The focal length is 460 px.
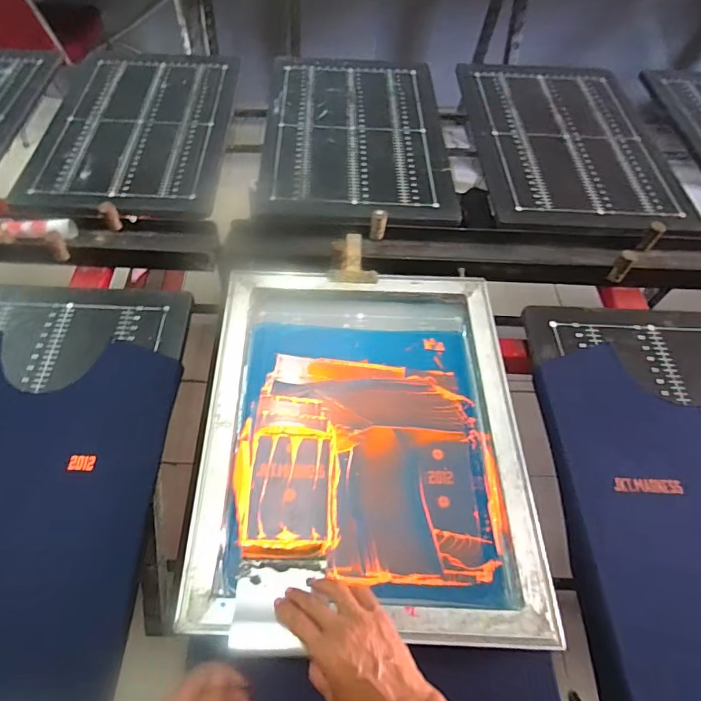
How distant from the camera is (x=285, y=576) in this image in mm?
503

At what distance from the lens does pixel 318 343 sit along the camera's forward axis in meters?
0.716

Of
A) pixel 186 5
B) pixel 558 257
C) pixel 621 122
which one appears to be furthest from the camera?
pixel 186 5

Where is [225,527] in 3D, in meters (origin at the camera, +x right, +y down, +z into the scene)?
(-0.158, 0.220, 0.549)

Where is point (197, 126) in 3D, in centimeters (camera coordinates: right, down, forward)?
(-34.2, -49.1, 98.2)

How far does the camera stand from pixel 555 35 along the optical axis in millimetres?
1932

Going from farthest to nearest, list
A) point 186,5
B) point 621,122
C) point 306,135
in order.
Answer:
point 186,5 → point 621,122 → point 306,135

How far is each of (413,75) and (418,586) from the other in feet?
3.666

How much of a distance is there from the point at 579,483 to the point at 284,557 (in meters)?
0.398

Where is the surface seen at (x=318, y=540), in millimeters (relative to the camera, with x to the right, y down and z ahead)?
(-43, 233, 554)

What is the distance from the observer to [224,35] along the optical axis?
6.473ft

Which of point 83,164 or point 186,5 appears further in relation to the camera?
point 186,5

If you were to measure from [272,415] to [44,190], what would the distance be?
661 millimetres

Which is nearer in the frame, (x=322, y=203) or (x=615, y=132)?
(x=322, y=203)

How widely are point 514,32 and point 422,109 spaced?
3.521ft

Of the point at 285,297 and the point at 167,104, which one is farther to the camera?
the point at 167,104

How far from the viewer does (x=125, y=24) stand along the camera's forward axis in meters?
1.814

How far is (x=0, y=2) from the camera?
1540 mm

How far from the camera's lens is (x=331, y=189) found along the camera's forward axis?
888 mm

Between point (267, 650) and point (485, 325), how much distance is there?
20.36 inches

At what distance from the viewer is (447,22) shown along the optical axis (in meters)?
2.125

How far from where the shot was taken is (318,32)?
2191 millimetres

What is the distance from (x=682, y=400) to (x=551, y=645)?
1.363 feet
